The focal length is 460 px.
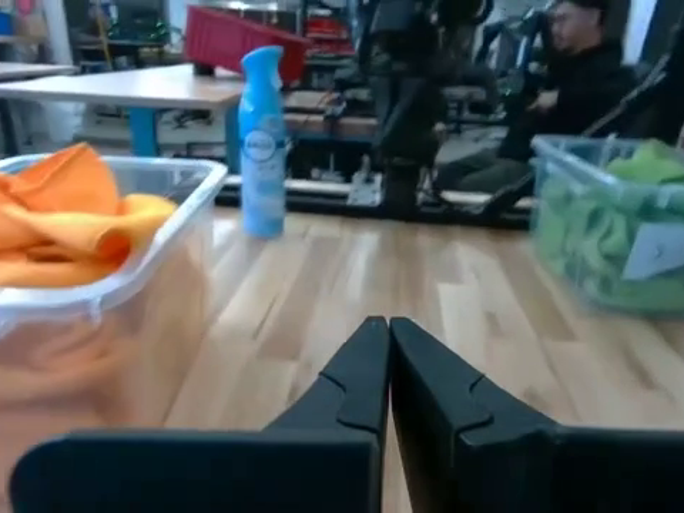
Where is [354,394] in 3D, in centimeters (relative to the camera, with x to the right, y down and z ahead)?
(0.2, 2.0, 6.7)

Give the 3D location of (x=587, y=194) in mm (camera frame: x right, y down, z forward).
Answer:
(267, -67, 495)

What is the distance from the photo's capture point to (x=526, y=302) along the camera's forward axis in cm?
51.3

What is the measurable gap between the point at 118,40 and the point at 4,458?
16.849ft

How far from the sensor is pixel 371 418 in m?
0.06

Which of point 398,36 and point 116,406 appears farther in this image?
point 398,36

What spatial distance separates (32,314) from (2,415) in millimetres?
90

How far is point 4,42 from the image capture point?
4225 mm

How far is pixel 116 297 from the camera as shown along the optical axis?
0.658 feet

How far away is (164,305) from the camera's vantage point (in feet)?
1.00

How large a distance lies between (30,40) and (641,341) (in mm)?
5453

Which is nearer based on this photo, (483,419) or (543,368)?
(483,419)

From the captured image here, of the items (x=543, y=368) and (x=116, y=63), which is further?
(x=116, y=63)

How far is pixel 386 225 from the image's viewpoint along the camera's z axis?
71.2 cm

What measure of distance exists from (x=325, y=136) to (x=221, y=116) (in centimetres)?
40.2

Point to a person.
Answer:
(574, 71)

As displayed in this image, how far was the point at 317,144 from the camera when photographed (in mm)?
1812

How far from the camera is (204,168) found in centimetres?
40.7
